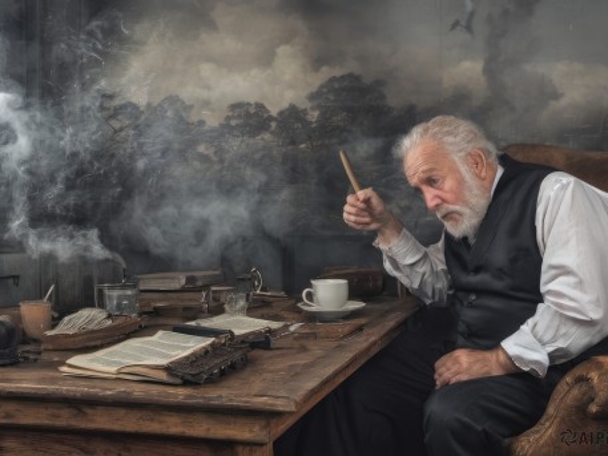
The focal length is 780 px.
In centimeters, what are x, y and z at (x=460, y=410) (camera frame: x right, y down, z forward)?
(48, 56, 241)

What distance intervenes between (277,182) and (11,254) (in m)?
1.73

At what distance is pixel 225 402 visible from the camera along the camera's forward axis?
1786 millimetres

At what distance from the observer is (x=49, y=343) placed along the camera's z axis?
96.0 inches

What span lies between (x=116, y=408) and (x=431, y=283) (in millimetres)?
1900

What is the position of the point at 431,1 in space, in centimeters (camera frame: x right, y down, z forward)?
(74, -131, 451)

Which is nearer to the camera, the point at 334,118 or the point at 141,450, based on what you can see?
the point at 141,450

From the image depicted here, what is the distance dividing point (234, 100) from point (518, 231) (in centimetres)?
261

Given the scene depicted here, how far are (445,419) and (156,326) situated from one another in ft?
3.79

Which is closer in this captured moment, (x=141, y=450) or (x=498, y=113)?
(x=141, y=450)

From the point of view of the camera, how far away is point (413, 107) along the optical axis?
4524 mm

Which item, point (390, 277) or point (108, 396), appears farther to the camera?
point (390, 277)

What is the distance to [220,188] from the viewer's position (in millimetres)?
5033

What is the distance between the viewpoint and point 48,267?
5.09 metres

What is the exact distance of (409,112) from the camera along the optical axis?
4539 millimetres

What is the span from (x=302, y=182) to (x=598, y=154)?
1.88 metres

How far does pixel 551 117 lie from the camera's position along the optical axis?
4.22 metres

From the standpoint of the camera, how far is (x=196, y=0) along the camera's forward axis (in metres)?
5.07

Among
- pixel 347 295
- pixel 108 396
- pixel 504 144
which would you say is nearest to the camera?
pixel 108 396

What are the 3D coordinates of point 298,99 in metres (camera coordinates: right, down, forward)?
(-0.03, -0.80, 4.79)

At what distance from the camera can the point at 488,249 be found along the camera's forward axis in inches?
112

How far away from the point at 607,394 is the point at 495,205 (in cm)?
91

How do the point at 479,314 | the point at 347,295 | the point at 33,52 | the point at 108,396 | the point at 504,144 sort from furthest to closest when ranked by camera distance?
1. the point at 33,52
2. the point at 504,144
3. the point at 347,295
4. the point at 479,314
5. the point at 108,396
